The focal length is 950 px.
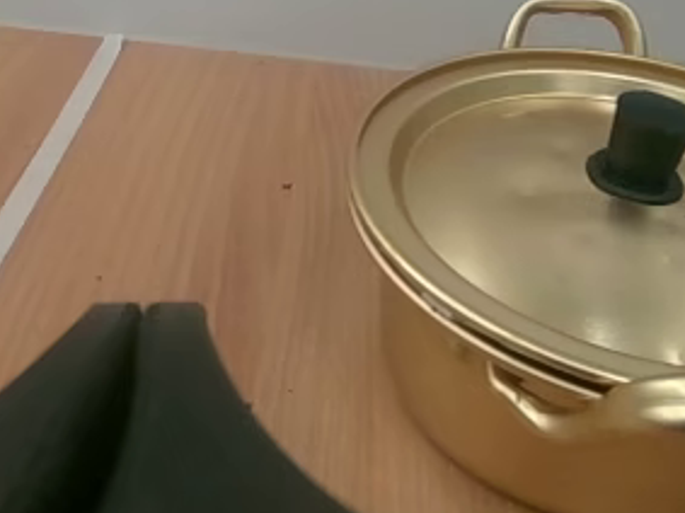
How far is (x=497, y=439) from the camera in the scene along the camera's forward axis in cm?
26.6

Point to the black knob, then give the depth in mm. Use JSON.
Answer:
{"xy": [642, 146], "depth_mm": 271}

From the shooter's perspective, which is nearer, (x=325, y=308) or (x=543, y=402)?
(x=543, y=402)

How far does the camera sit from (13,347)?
31.1 centimetres

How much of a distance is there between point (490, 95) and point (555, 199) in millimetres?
70

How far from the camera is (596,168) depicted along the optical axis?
286 millimetres

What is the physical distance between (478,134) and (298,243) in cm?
9.1

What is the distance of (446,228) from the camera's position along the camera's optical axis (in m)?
0.271

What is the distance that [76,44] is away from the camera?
48.4 cm

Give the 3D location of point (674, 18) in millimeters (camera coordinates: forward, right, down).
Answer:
(466, 163, -117)

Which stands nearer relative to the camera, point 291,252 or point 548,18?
point 291,252

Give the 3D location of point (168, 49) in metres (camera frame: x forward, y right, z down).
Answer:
(0.489, -0.093, -0.110)

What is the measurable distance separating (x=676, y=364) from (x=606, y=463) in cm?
3.3

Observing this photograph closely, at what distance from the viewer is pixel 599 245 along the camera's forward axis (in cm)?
26.4

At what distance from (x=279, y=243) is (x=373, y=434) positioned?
3.81 inches

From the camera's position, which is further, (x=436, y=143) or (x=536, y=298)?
(x=436, y=143)

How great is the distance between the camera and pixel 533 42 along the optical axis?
1.571 feet

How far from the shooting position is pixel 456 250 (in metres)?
0.264
